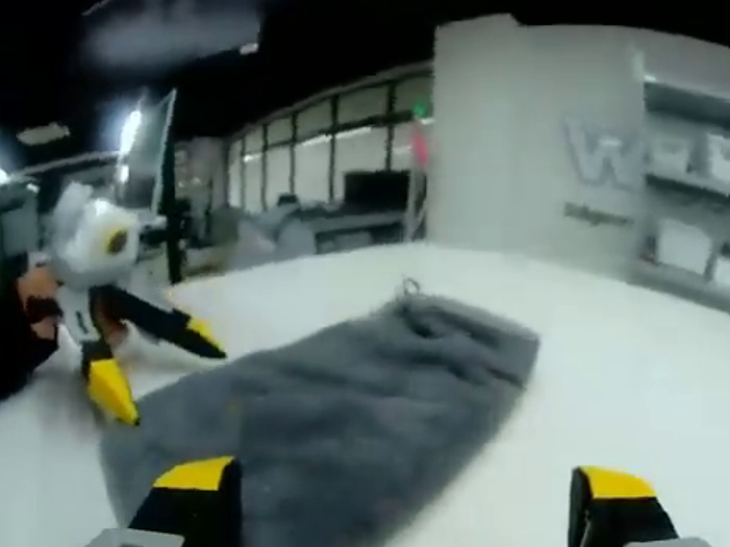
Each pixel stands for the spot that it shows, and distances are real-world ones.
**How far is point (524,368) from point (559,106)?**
2.66 m

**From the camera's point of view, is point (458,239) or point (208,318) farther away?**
Point (458,239)

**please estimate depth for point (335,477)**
0.14 m

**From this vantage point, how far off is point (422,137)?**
2.61 m

